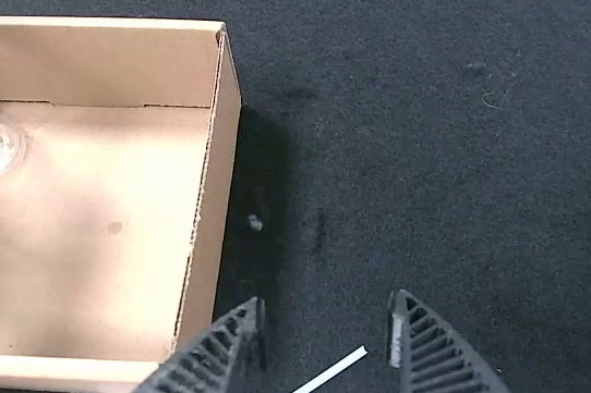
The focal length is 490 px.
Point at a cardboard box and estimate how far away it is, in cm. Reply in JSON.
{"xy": [91, 282], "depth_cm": 21.9}
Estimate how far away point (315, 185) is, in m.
0.233
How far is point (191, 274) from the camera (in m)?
0.175
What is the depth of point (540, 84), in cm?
24.7
